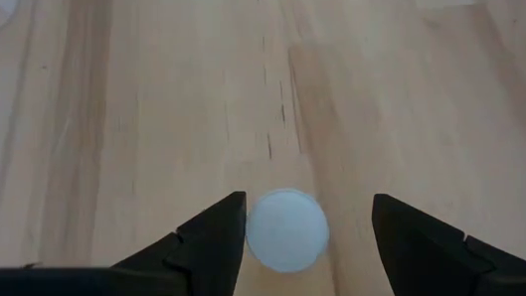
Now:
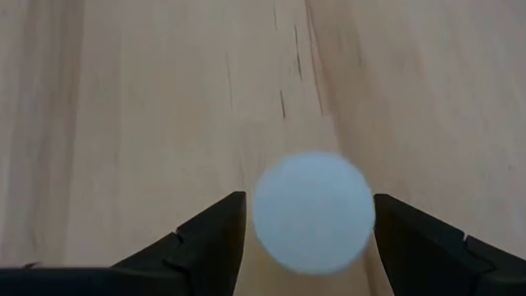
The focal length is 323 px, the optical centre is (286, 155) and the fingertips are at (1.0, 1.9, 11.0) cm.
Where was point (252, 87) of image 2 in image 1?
[244, 132]
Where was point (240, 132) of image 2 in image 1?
[234, 168]
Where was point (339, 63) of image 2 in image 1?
[315, 112]
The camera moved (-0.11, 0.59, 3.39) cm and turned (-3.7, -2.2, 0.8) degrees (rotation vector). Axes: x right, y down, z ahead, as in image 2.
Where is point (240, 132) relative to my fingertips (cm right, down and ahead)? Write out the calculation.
In image 1: (234, 168)
Lens distortion: small
With the camera's turn undone = (234, 168) rotated by (3.7, 2.2, -0.8) degrees = (247, 148)
Disparity in y = 148 − 132 = 16 px
Pixels from centre = 148 − 155 = -7 px
Depth = (focal length × move down − pixels from centre × move ahead) ÷ disparity = (323 × 0.59 − (-7) × 3.39) ÷ 16 = (190.57 − (-23.73)) ÷ 16 = 214.3 ÷ 16 = 13.4 cm
Right of the camera = (x − centre x) × depth ÷ focal length = (240 − 286) × 13.4 ÷ 323 = -1.9 cm
Down from the camera = (y − centre y) × depth ÷ focal length = (132 − 155) × 13.4 ÷ 323 = -1.0 cm
From the fingertips = (right, down, depth) − fingertips = (-1.9, -1.0, 13.4) − (1.0, 1.9, 11.0) = (-2.9, -2.9, 2.4) cm
Between the fingers? no
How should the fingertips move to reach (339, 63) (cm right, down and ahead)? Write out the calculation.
In image 1: (315, 112)
Lens distortion: small
With the camera's turn undone = (315, 112) rotated by (3.7, 2.2, -0.8) degrees = (327, 90)
Disparity in y = 90 − 63 = 27 px
Pixels from centre = 90 − 155 = -65 px
Depth = (focal length × move down − pixels from centre × move ahead) ÷ disparity = (323 × 0.59 − (-65) × 3.39) ÷ 27 = (190.57 − (-220.35)) ÷ 27 = 410.92 ÷ 27 = 15.2 cm
Right of the camera = (x − centre x) × depth ÷ focal length = (339 − 286) × 15.2 ÷ 323 = 2.5 cm
Down from the camera = (y − centre y) × depth ÷ focal length = (63 − 155) × 15.2 ÷ 323 = -4.3 cm
From the fingertips = (right, down, depth) − fingertips = (2.5, -4.3, 15.2) − (1.0, 1.9, 11.0) = (1.5, -6.2, 4.2) cm
Between the fingers? no
